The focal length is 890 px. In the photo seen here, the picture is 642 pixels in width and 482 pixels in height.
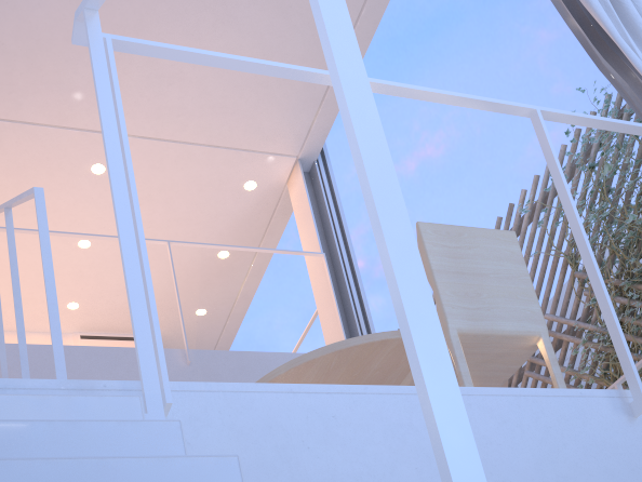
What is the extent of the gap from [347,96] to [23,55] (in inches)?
130

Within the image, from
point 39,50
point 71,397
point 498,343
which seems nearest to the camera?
point 71,397

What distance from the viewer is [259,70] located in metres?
1.36

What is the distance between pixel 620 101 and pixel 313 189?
172 centimetres

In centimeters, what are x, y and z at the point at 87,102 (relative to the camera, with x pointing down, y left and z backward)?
(-49, 89, -375)

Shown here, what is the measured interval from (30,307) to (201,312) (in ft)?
2.88

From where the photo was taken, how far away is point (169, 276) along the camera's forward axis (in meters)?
4.62

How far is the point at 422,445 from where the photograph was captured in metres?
1.06

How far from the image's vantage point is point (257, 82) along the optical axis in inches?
152

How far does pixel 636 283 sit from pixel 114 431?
13.5ft

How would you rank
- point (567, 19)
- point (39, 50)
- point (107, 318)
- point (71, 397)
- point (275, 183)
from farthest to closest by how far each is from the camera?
point (107, 318) → point (275, 183) → point (39, 50) → point (567, 19) → point (71, 397)

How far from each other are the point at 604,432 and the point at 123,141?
0.71m

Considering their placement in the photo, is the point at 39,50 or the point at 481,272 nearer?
the point at 481,272

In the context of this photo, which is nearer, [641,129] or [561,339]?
[641,129]

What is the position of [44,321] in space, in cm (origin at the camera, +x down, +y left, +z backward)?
(40, 142, -468)

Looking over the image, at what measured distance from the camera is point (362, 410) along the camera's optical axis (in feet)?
3.48

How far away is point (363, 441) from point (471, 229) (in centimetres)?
63

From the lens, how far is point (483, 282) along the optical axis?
1508 mm

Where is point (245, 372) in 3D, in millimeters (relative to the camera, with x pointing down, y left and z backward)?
(472, 280, -3353)

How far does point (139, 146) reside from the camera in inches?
156

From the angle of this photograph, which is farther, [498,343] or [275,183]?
[275,183]

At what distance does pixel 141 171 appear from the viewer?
160 inches

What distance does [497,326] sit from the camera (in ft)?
4.78
